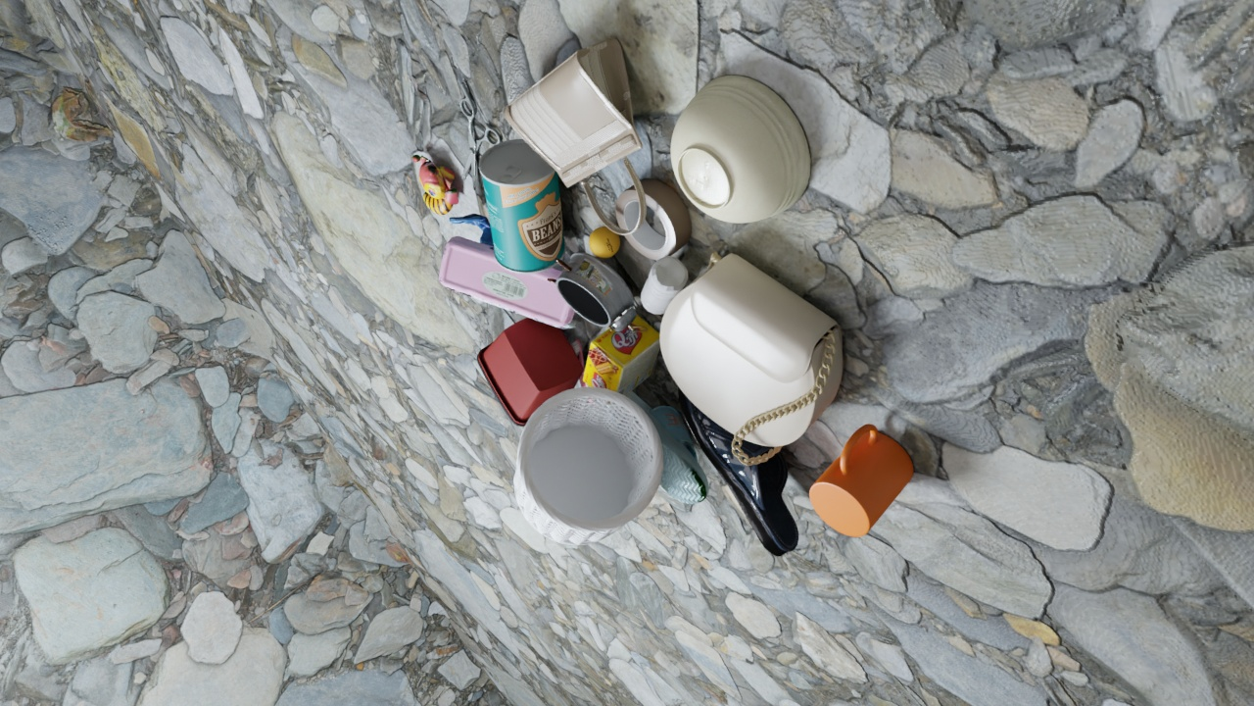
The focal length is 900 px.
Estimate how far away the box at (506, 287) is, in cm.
129.8
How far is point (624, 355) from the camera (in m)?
1.211
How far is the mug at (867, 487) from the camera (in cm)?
101.0
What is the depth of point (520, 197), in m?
1.125
